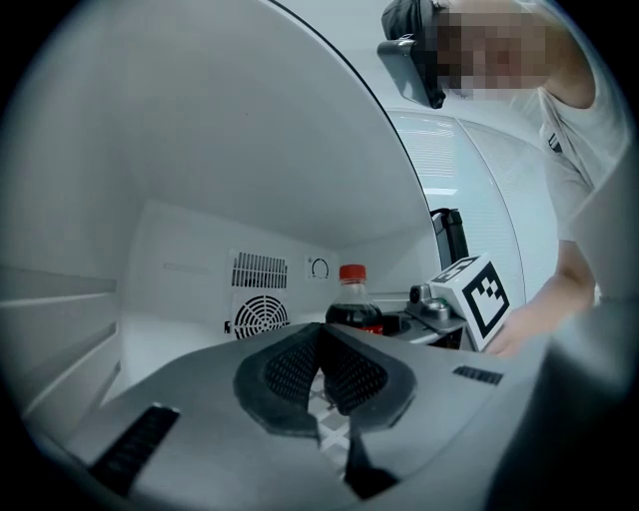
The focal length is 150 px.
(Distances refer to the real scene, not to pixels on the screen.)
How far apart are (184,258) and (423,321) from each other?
0.275m

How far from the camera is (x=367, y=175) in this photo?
114 millimetres

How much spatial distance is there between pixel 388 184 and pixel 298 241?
0.179 metres

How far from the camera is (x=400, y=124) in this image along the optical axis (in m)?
1.470

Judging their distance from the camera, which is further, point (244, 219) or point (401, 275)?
point (401, 275)

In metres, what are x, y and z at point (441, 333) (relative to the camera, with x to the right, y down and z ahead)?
(0.110, 0.072, 0.105)

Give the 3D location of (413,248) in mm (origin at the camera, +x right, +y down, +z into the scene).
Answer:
(155, -10, 226)

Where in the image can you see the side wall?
(60,299)

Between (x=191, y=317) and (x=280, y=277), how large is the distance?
0.134 metres

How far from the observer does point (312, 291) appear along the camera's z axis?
272mm

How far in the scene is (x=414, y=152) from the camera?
178.5cm

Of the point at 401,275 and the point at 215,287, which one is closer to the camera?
the point at 215,287

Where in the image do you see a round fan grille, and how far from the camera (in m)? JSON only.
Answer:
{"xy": [258, 313], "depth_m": 0.194}

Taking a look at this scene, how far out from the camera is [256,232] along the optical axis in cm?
21.0

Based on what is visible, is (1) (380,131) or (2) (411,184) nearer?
(1) (380,131)

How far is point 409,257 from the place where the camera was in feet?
0.753

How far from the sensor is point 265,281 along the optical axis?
0.213 m

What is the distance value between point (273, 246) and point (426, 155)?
2.776 meters

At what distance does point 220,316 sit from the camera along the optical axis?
0.159 meters
